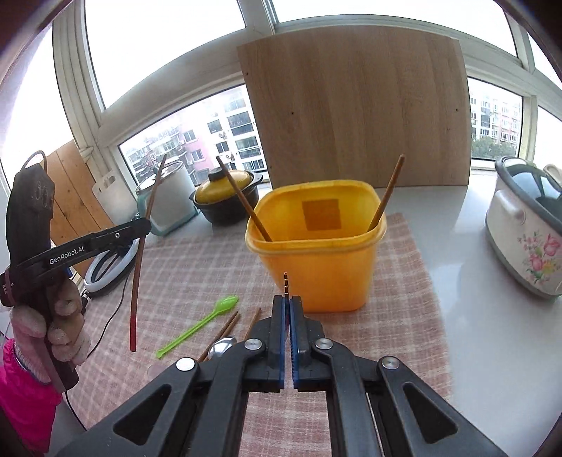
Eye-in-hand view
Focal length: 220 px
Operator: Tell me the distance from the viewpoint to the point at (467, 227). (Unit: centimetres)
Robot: 32.0
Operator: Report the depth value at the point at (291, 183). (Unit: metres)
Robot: 0.526
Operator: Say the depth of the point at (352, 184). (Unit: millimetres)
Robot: 251
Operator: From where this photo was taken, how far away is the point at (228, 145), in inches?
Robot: 24.3
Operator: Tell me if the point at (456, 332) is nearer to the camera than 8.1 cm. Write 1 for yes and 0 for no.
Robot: 0
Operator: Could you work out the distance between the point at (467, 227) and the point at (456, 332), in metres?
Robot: 0.241
